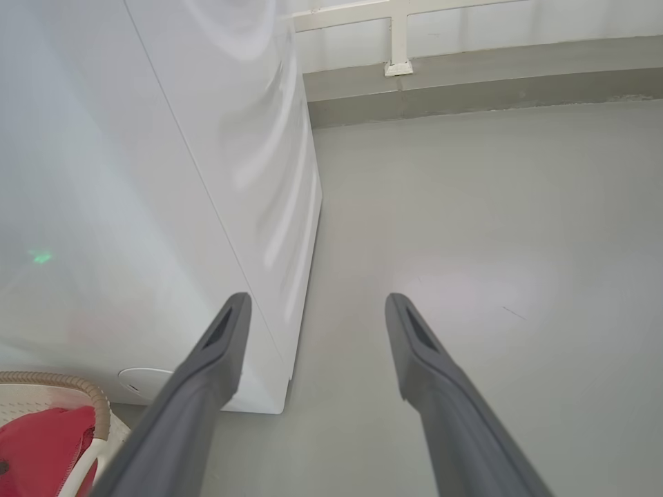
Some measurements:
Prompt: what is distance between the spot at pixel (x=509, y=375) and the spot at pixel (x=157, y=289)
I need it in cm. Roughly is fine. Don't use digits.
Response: forty-one centimetres

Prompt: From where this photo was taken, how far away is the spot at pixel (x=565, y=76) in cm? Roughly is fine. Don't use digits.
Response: eighty-seven centimetres

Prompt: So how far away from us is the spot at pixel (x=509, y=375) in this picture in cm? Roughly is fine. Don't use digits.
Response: forty-one centimetres

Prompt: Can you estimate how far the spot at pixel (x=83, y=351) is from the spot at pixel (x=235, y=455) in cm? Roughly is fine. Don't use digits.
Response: twenty-one centimetres

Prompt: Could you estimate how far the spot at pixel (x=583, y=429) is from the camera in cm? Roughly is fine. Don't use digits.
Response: thirty-six centimetres

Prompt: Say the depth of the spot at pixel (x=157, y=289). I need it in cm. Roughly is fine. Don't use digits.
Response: twenty-two centimetres

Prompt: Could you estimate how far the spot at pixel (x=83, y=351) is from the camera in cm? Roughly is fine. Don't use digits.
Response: thirty centimetres

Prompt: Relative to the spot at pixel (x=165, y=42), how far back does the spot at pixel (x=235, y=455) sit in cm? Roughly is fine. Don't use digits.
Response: nineteen centimetres

